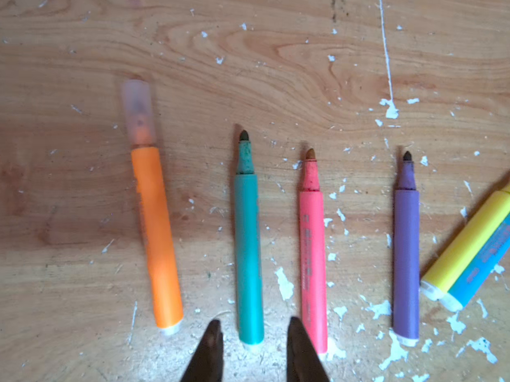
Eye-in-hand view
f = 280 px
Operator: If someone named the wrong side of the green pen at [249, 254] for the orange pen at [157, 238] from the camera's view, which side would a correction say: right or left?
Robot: left
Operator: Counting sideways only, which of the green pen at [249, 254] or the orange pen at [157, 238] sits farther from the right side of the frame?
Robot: the orange pen
